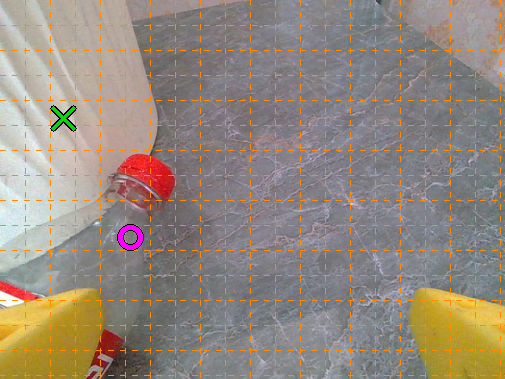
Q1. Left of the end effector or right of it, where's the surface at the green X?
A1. Left.

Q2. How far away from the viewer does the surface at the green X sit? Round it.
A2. 6 inches.

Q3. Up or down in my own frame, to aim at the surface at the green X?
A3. Up.

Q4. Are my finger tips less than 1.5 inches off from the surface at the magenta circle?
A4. No.

